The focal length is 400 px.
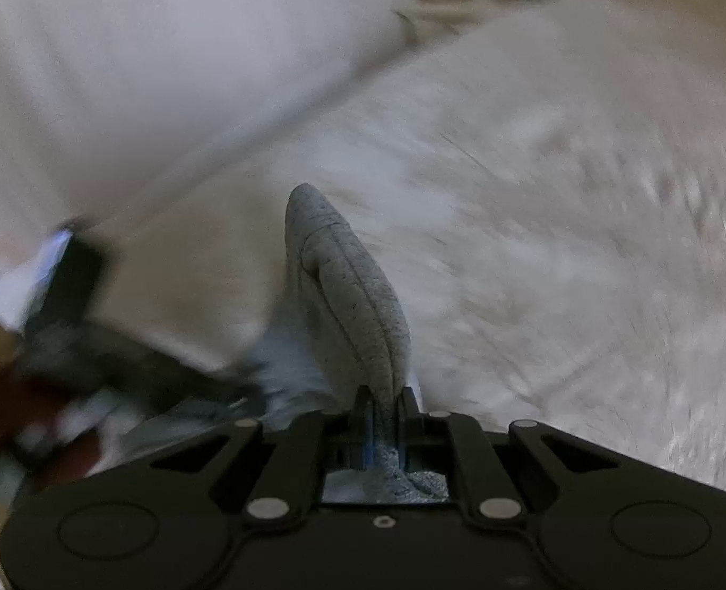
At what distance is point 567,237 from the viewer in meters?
0.268

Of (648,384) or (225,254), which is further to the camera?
(225,254)

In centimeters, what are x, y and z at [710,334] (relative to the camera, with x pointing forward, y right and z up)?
(19.8, 24.5, -2.5)

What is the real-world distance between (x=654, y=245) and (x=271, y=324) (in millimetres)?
305

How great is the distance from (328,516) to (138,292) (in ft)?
1.274

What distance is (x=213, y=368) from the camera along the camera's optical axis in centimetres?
28.2

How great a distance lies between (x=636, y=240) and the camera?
9.92 inches

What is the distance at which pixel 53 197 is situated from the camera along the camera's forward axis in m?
0.883

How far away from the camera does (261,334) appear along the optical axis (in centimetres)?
28.9

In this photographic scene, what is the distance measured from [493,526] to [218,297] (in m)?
0.311

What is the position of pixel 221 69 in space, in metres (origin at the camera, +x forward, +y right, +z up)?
(0.955, -0.415, 0.648)

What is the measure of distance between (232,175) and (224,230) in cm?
10.7

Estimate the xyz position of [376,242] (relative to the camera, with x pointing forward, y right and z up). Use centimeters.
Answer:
(31.5, 1.1, 4.2)

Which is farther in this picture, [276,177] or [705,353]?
[276,177]

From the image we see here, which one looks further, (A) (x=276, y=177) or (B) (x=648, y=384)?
(A) (x=276, y=177)

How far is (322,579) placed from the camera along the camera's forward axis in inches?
1.64

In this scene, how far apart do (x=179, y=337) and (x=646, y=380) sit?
0.353 meters

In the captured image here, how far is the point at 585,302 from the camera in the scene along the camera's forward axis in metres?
0.239

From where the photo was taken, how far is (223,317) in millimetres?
308

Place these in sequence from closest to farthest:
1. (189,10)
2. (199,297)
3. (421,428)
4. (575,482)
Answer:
1. (575,482)
2. (421,428)
3. (199,297)
4. (189,10)

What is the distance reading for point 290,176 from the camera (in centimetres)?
40.8

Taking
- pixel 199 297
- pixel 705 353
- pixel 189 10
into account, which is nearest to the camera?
pixel 705 353

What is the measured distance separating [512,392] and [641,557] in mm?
194
